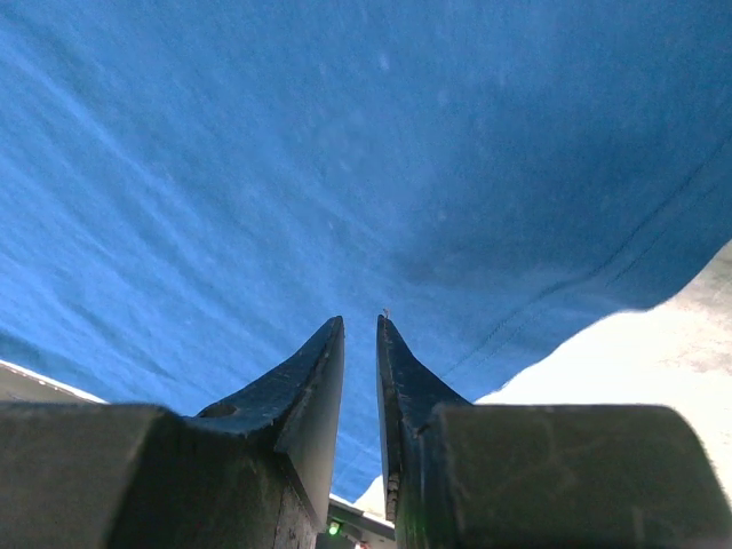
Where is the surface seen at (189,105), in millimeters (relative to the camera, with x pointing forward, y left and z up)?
(143, 60, 53)

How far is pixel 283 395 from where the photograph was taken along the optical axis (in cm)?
8.4

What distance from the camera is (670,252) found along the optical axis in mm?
135

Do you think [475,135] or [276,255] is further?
[276,255]

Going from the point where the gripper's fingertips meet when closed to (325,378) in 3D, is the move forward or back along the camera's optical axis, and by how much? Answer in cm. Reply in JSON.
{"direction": "back", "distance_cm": 4.8}

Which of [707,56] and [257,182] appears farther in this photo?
[257,182]

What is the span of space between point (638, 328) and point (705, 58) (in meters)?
0.096

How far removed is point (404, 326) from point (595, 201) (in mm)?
95

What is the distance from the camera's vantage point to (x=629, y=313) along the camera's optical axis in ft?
0.516

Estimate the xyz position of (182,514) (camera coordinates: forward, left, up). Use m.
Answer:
(0.037, 0.016, -0.020)

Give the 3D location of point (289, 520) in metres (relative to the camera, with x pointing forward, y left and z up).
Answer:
(0.072, 0.014, -0.040)

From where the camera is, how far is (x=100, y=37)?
5.27 inches

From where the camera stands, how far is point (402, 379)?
0.304ft

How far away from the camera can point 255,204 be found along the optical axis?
0.167 metres

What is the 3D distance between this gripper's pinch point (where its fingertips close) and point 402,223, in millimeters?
39

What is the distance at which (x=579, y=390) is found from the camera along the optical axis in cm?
19.8

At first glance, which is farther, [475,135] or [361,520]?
[361,520]

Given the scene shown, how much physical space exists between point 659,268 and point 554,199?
0.138 feet

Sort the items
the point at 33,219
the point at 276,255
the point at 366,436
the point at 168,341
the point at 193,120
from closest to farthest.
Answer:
1. the point at 193,120
2. the point at 276,255
3. the point at 33,219
4. the point at 168,341
5. the point at 366,436

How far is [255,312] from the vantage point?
221mm

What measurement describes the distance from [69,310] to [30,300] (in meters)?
0.029

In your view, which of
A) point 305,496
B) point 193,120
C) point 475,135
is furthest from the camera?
point 193,120

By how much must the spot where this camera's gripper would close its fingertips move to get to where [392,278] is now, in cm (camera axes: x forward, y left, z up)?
(2.7, -1.2, 1.6)

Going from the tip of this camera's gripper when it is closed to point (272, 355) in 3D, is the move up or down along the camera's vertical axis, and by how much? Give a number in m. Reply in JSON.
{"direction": "down", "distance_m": 0.027}

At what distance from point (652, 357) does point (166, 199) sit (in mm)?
200

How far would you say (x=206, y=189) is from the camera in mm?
168

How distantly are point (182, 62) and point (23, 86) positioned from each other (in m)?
0.070
